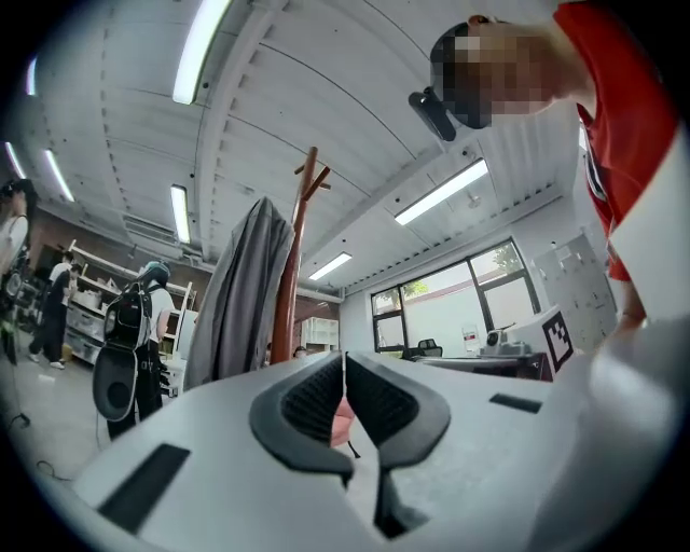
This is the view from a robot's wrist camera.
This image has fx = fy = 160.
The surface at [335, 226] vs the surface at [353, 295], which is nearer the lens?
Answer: The surface at [335, 226] is closer to the camera.
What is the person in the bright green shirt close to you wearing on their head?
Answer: The person close to you is wearing a red shirt, not a green one, and has a dark cap or headgear with a device on it.
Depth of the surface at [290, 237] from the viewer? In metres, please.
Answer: Roughly 0.30 m from the viewpoint.
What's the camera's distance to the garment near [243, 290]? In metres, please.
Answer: The depth is 0.22 m.
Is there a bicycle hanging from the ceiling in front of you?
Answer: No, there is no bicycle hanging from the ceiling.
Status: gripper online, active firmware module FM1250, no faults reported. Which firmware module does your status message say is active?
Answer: The active firmware module is FM1250.
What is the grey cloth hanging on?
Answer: A wooden coat stand
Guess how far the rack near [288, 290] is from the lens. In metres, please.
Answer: 0.27 m, roughly.
